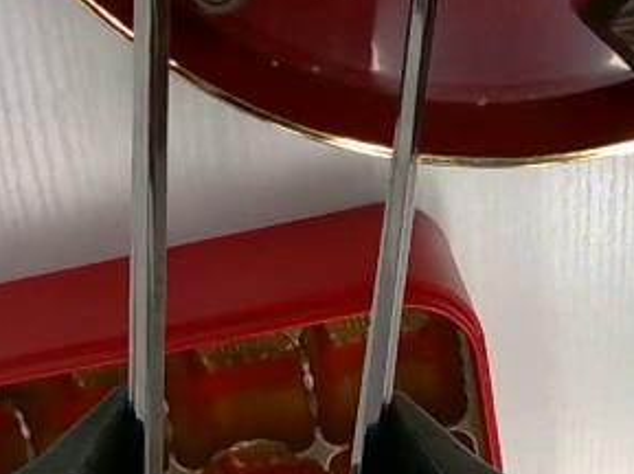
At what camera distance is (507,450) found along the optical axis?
0.305 m

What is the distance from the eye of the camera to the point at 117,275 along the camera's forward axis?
25.6cm

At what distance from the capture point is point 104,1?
213 millimetres

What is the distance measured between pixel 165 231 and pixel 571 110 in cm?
11.6

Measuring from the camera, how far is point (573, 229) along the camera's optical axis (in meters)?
0.270

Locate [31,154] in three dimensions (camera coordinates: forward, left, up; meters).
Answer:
(0.255, 0.085, 0.024)

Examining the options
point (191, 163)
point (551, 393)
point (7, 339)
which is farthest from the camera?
point (551, 393)

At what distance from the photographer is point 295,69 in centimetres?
24.2

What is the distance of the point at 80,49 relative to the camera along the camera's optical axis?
242 millimetres

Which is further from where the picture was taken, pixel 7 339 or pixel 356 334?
pixel 356 334

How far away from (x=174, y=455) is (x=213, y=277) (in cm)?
5.3

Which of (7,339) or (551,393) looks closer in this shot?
(7,339)

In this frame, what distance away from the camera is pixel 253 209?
0.264 meters

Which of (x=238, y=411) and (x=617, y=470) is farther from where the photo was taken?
(x=617, y=470)

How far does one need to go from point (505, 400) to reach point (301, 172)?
0.109 m

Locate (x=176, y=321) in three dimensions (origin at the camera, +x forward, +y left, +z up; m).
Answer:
(0.222, 0.037, -0.022)

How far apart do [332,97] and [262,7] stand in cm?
3.0

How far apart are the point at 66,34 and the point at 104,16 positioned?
0.110 feet

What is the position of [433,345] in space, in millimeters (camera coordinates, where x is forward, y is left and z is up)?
(257, -34, -33)

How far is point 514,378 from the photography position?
0.958ft

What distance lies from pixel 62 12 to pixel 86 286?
0.256 ft

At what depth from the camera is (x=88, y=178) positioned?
258 mm

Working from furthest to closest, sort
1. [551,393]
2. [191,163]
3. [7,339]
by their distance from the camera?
[551,393]
[191,163]
[7,339]
